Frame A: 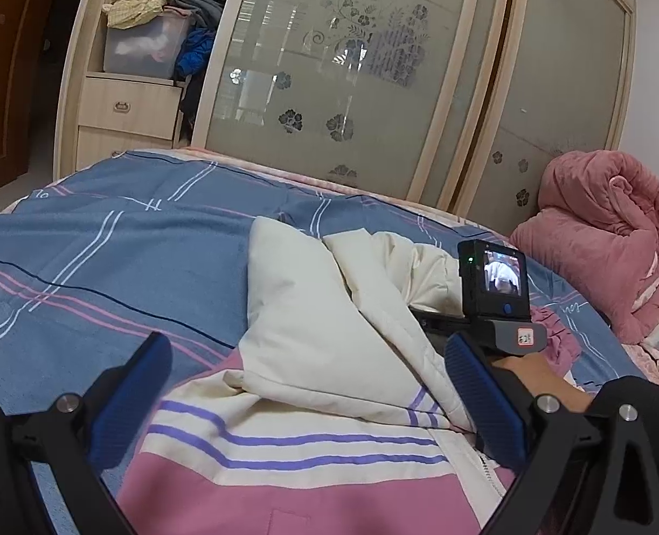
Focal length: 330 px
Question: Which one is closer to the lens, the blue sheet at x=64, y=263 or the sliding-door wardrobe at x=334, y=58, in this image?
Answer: The blue sheet

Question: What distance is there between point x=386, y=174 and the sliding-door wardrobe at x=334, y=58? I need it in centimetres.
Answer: 43.9 cm

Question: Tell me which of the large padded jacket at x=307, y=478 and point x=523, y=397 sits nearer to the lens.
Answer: Point x=523, y=397

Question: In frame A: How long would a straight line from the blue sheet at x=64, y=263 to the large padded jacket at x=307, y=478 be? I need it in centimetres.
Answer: 33.7 cm

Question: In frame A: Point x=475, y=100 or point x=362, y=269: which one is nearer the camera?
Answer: Point x=362, y=269

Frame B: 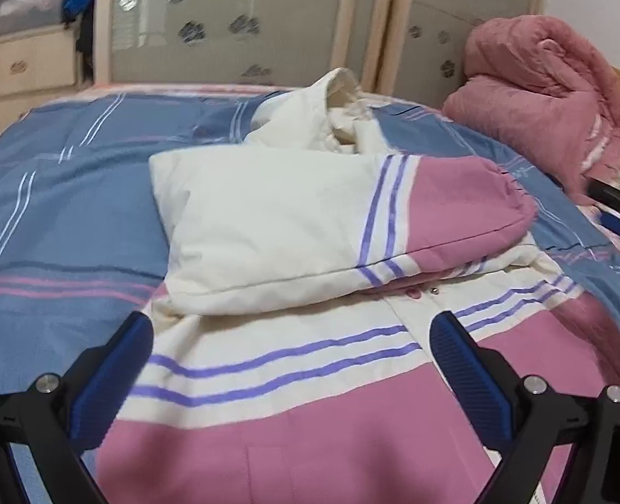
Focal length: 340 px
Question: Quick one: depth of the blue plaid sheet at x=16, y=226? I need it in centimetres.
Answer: 26.8 cm

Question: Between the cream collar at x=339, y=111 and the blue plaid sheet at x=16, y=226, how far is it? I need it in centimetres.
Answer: 53.7 cm

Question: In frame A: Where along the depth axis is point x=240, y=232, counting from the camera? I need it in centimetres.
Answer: 46.2 cm

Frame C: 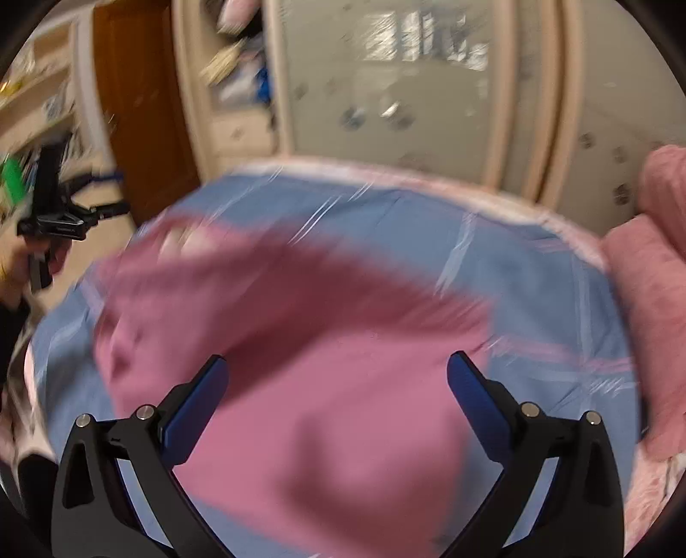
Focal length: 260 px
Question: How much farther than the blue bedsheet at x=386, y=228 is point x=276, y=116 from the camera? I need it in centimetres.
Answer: 29.8 cm

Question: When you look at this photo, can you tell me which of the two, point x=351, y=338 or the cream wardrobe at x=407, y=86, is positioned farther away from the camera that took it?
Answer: The cream wardrobe at x=407, y=86

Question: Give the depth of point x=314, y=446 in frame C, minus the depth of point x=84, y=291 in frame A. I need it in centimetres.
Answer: -4.2 cm

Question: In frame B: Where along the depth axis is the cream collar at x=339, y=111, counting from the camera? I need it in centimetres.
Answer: 56.8 cm

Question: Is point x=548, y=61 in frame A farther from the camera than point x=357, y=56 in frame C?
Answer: Yes

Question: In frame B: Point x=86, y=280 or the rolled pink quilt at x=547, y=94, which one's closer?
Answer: Point x=86, y=280

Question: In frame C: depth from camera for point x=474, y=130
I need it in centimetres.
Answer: 63.2 cm

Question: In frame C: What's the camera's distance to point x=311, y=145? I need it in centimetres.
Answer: 92.0 cm

